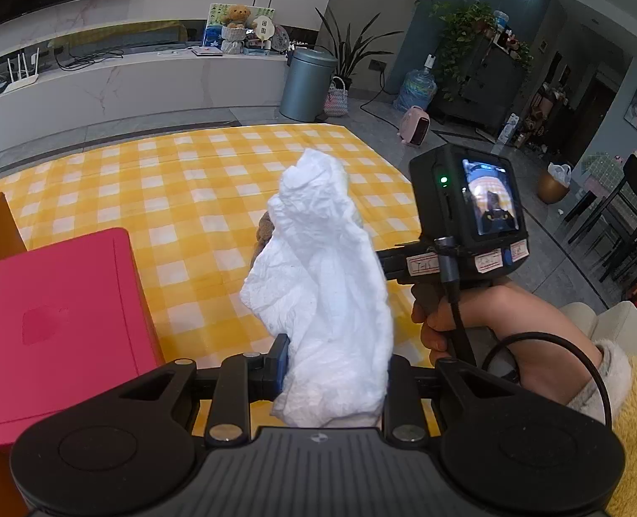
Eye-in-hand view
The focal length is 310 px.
- Can you tell how much farther the camera is from pixel (217, 124) than from pixel (228, 302) in feet? Leave out the unit.
= 3.5
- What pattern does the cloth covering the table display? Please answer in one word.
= Checked
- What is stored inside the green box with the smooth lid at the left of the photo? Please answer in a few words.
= The box is pink, contents not visible
- What is the distance between the camera and the yellow-and-white checked blanket seen at (183, 205) in feet? Leave out the unit.
= 1.1
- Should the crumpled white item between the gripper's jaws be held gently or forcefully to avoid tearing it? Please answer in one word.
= Gently
- Judging by depth only, is pixel (563, 139) nearer to the viewer than pixel (519, 65)? Return a boolean.
= false
